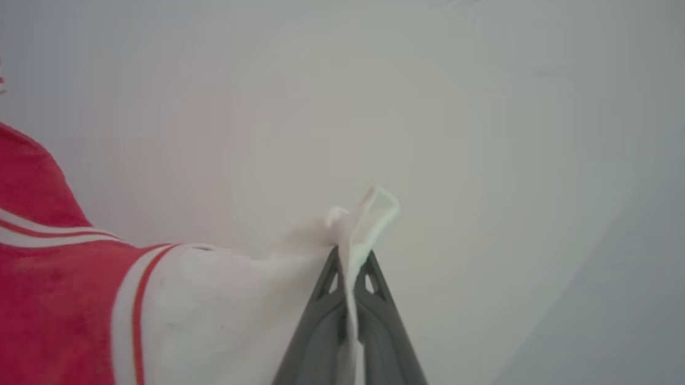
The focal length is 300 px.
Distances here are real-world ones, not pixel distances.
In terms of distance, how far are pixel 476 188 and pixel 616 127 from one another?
184mm

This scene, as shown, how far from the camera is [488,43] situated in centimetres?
31.2

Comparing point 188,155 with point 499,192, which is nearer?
point 188,155

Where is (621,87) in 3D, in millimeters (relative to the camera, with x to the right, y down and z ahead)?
(317, -120, 336)

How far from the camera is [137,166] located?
0.247 m

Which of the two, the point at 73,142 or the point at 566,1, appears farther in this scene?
the point at 566,1

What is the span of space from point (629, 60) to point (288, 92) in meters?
0.381

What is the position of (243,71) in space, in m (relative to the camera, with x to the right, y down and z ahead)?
(-0.091, -0.112, 0.290)

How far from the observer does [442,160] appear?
1.079 ft

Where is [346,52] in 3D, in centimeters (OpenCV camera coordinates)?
(0.4, -13.4, 29.6)

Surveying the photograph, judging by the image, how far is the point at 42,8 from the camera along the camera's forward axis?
0.900 feet

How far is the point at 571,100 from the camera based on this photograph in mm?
331

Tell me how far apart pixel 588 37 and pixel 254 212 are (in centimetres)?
39.6

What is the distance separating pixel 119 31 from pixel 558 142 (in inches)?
17.77

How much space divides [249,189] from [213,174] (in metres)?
0.033

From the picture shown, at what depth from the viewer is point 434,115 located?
31.9 cm

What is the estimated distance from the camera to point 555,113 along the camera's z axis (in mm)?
331

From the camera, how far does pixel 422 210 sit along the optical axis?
33.2cm

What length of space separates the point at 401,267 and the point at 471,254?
0.096m

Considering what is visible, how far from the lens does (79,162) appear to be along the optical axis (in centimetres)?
23.7

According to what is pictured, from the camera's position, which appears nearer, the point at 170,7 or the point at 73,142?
the point at 73,142
